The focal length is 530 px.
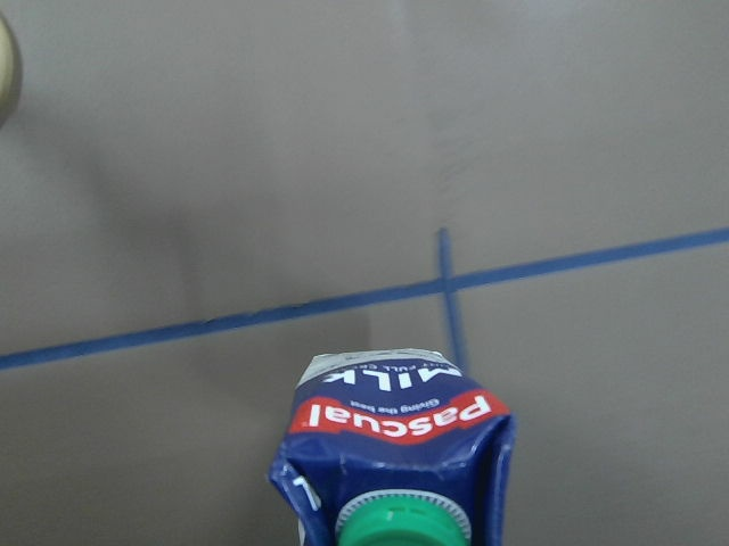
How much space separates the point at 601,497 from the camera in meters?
0.364

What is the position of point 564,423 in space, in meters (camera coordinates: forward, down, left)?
(0.364, 0.102, -0.137)

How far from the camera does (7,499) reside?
0.357 m

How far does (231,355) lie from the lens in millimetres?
362

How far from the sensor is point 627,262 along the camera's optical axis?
0.367 metres

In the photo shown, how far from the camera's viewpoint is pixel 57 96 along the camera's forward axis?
36.2cm

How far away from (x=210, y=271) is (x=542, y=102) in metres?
0.257

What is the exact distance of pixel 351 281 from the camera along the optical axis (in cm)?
36.4

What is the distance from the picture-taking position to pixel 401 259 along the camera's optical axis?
365 mm

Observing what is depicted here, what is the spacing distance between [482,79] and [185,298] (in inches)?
10.02

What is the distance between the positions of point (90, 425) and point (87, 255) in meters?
0.116

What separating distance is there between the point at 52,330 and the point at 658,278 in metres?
0.417

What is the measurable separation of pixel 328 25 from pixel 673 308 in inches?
12.16

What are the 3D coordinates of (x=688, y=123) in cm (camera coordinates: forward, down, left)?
(36.9, -10.7, -22.6)

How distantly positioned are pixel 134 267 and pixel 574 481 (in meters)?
0.335

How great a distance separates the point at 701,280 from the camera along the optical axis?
1.203 feet

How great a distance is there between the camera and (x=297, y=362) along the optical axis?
0.362 meters

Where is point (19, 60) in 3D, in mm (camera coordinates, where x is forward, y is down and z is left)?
(362, -149, 238)
